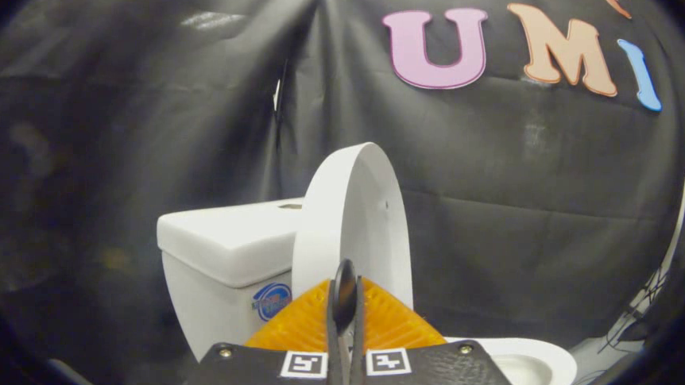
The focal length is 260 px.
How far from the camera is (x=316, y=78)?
2.379ft

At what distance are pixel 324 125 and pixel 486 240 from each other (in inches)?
23.58

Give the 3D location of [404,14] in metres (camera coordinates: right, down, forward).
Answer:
(0.211, -0.704, 0.681)

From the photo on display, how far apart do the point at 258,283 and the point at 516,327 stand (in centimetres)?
84.1

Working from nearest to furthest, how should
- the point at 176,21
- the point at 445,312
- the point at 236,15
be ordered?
the point at 176,21 < the point at 236,15 < the point at 445,312

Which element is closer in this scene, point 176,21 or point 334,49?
point 176,21

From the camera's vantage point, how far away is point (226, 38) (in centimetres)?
49.7

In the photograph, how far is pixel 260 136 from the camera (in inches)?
25.13

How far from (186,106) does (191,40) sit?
7.86 inches

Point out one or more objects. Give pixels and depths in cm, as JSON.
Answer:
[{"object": "round blue sticker", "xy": [271, 302], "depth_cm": 18.7}, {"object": "tank", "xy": [227, 244], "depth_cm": 16.7}]

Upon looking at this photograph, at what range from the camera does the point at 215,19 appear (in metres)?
0.462

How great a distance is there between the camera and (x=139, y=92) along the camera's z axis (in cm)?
35.9

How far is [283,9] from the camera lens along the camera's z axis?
61.9 cm

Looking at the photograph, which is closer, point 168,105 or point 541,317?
point 168,105

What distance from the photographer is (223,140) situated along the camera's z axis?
0.533 meters

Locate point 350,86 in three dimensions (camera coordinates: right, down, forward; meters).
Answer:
(0.025, -0.380, 0.758)

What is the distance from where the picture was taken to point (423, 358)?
66mm

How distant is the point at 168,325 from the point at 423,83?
3.257ft
